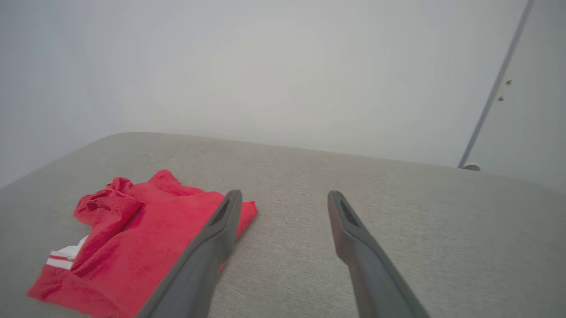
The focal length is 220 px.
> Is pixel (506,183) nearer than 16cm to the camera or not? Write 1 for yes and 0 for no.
0
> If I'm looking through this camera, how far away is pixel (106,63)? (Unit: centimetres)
That's 74.5cm.
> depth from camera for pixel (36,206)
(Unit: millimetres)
About 368mm from the camera.
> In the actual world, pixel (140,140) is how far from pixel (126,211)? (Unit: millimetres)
It comes to 352mm.
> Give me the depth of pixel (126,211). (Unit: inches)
Roughly 10.6in.
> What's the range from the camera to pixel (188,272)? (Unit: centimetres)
The camera is 6.6cm from pixel (188,272).
